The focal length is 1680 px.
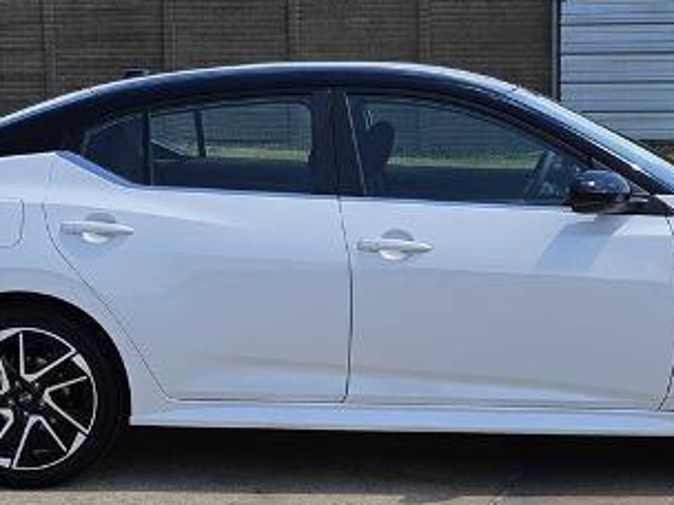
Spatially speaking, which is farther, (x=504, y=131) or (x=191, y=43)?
(x=191, y=43)

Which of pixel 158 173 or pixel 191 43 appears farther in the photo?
pixel 191 43

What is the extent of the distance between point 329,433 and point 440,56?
14945 millimetres

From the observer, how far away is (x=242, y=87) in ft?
20.8

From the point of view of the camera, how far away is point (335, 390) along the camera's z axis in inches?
240

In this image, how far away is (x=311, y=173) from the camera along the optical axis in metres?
6.21

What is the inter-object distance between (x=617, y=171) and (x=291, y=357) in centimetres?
137

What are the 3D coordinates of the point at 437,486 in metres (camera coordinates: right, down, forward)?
(0.38, 0.87, 6.25)

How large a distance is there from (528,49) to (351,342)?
15794mm

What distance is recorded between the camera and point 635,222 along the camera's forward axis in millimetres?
5988

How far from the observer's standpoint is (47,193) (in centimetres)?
623

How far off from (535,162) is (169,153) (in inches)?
53.7

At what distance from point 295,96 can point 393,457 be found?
1498 mm

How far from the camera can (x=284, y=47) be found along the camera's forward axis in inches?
874

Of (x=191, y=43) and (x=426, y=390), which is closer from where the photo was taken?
(x=426, y=390)

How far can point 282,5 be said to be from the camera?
22.2 metres

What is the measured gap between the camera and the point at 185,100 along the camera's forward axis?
249 inches

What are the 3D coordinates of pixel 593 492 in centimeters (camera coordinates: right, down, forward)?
(93, 88, 610)

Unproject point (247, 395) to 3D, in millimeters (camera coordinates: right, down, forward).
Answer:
(-328, 523, 6165)

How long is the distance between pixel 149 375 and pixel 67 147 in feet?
3.01

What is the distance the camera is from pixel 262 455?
6.74 meters
